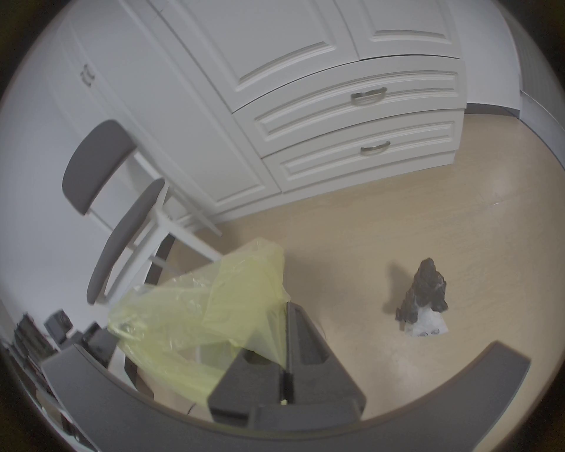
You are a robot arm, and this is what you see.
direct distance point (275, 102)–point (222, 177) (m): 0.368
distance point (323, 330) to point (335, 340) (m): 0.045
line length point (295, 128) to point (188, 154) (m): 0.417
